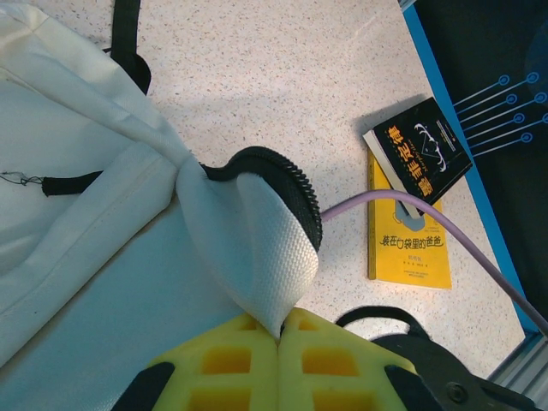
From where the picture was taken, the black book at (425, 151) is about 53 cm away.
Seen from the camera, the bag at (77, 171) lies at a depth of 28 cm.
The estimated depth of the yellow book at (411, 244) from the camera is 49 cm.
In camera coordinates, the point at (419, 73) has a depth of 63 cm.
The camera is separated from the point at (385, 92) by 56 cm.
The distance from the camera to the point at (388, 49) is 60 cm.
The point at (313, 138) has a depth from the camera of 47 cm.
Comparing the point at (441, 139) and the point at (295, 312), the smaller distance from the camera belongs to the point at (295, 312).
